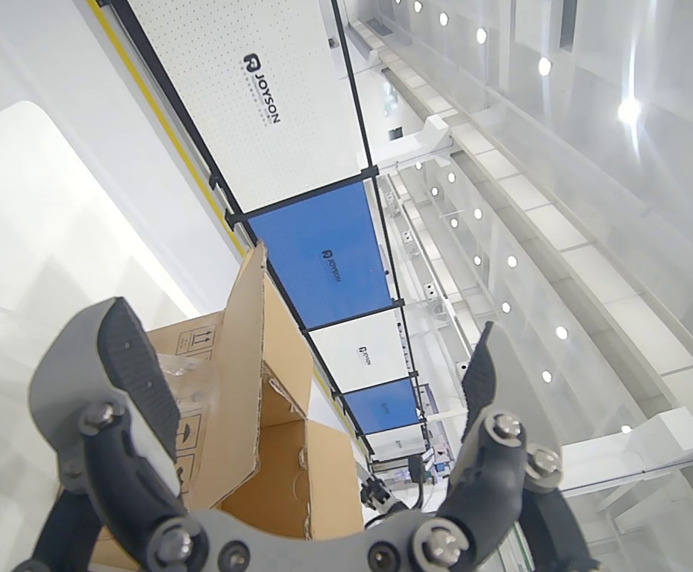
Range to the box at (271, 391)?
Roughly 53.4 cm.
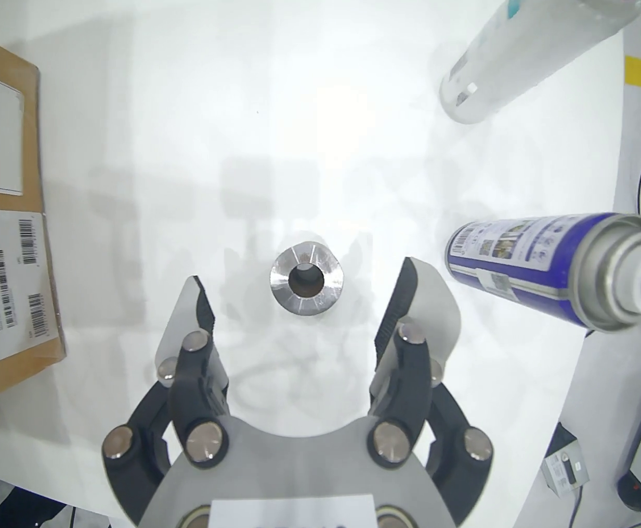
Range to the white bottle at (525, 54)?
Roughly 9.7 cm.
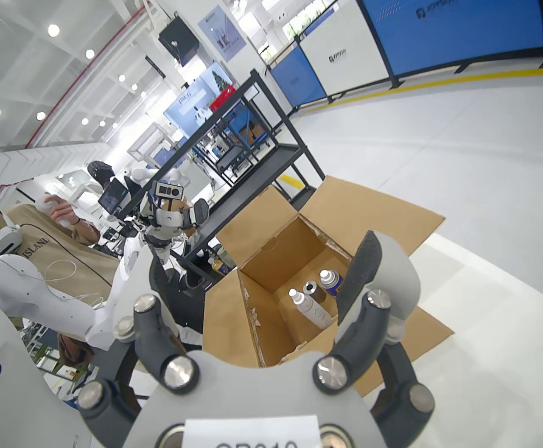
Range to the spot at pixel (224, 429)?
Roughly 4.5 cm.
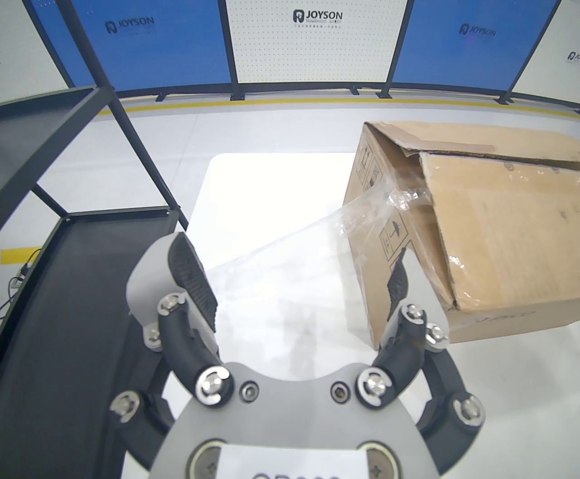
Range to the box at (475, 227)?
Roughly 15.6 cm.
